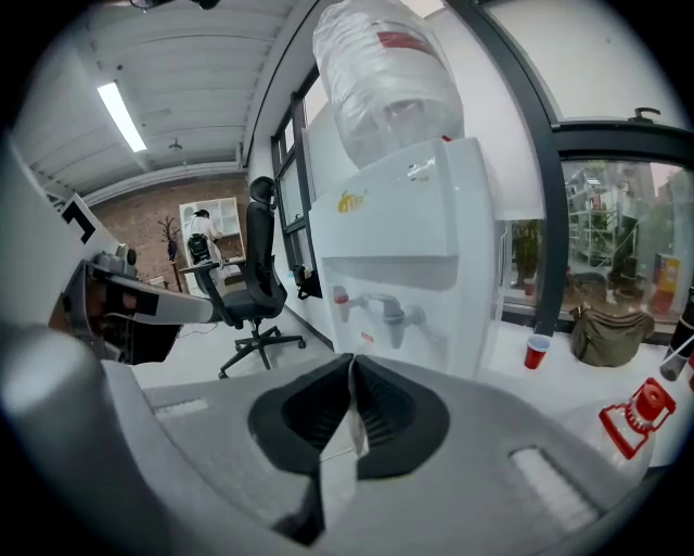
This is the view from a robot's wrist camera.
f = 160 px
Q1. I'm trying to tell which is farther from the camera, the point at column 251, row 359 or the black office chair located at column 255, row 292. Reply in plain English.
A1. Probably the point at column 251, row 359.

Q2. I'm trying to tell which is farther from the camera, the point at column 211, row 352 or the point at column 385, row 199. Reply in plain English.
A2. Probably the point at column 211, row 352.

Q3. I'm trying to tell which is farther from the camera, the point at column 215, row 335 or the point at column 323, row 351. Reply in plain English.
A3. Probably the point at column 215, row 335.

